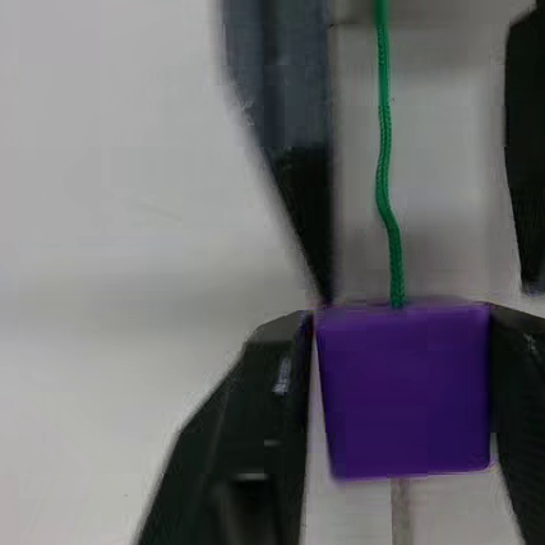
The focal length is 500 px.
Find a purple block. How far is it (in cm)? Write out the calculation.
Position in the image: (406, 387)
Endpoints: (321, 395), (489, 383)
Span in pixels = √((489 - 321)² + (395 - 383)²) = 168 px
Actual span ≈ 2.9 cm
Depth = focal length · actual span / span in pixels = 500 · 2.9 / 168 = 8.6 cm
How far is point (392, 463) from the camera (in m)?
0.087
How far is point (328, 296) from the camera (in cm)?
8.6
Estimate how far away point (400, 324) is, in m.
0.084
